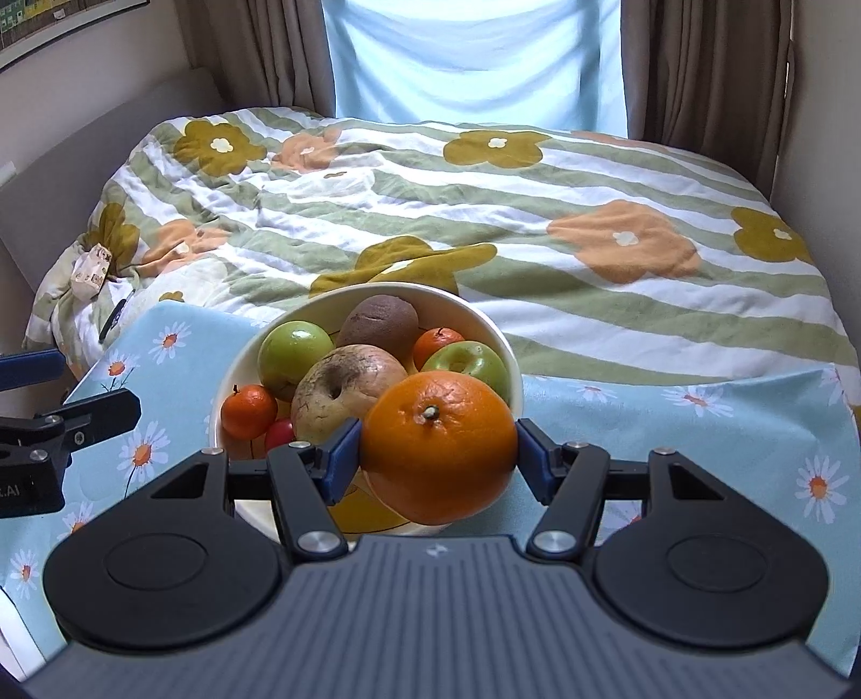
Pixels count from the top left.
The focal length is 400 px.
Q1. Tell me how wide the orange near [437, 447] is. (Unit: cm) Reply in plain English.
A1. It's about 5.0cm across.

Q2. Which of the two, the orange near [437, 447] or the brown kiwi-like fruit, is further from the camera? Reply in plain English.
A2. That's the brown kiwi-like fruit.

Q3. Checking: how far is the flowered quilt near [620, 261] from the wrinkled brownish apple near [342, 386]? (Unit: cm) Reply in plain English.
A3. Around 55.3cm.

